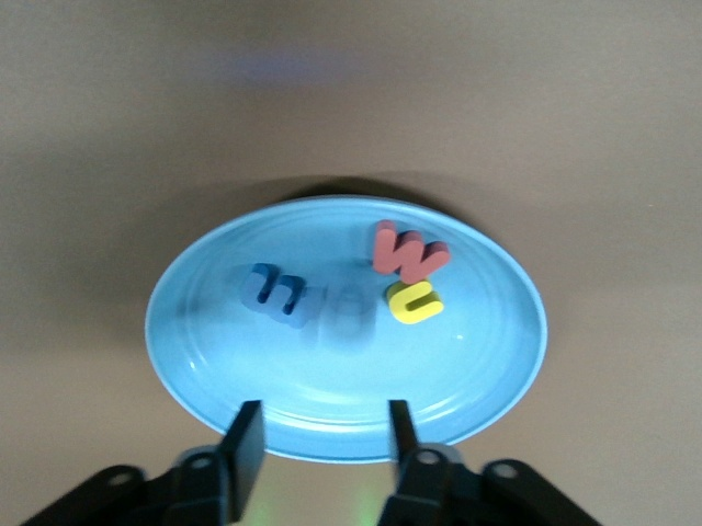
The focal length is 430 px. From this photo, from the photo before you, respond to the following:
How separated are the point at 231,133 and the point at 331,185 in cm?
4.5

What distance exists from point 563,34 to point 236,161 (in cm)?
12.8

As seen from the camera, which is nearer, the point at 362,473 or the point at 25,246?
the point at 25,246

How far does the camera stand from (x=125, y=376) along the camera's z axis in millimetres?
262

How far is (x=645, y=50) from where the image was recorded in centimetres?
14.6

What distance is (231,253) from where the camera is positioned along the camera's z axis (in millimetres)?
192

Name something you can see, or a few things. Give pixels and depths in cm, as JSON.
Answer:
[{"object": "falling blue letter", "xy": [340, 318], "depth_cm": 22.4}]

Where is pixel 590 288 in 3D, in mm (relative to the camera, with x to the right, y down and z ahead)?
(120, 12, 214)

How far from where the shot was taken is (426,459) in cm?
11.3

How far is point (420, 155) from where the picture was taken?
0.558 feet

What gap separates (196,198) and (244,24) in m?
0.074

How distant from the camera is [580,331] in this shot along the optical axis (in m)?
0.233

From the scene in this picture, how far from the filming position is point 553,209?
0.185 metres

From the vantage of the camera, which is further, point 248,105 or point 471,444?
point 471,444

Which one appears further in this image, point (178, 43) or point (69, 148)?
point (69, 148)

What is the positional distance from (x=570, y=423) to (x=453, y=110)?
24.0 centimetres

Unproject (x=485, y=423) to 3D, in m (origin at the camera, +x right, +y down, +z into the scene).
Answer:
(0.076, 0.092, 0.244)

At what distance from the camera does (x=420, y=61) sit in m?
0.149
